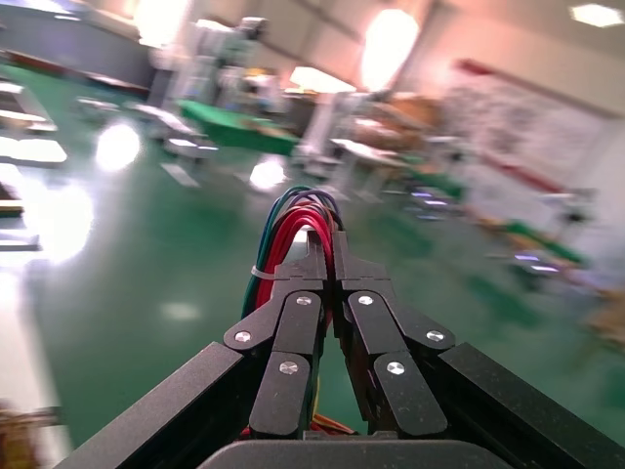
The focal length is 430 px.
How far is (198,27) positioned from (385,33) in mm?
2607

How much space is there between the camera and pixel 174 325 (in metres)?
2.081

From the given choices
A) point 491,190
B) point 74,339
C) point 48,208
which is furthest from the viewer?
point 491,190

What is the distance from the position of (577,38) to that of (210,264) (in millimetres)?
5247

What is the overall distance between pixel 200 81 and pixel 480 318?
4064 mm

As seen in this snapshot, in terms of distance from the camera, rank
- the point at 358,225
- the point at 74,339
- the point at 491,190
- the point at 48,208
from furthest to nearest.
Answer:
1. the point at 491,190
2. the point at 358,225
3. the point at 48,208
4. the point at 74,339

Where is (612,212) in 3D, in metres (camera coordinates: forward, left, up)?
(5.057, -3.508, 0.256)

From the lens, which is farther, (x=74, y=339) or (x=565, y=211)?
(x=565, y=211)

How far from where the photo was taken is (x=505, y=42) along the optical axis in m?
5.642

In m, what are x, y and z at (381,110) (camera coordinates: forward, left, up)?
(5.942, -0.947, 1.709)

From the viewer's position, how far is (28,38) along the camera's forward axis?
4809 mm

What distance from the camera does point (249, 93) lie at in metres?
5.376

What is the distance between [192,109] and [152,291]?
1.855 metres

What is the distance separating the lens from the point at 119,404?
1.569 meters

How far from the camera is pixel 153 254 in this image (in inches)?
100.76

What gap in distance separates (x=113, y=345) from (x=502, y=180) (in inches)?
208.78

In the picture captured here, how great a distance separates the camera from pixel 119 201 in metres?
2.977

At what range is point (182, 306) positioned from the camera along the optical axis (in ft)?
7.364

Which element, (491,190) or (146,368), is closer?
(146,368)

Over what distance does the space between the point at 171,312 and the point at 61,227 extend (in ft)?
2.913

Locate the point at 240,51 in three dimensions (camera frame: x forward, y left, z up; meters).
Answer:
(5.153, 0.874, 2.222)

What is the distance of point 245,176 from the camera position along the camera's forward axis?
467.6cm

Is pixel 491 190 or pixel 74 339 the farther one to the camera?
pixel 491 190
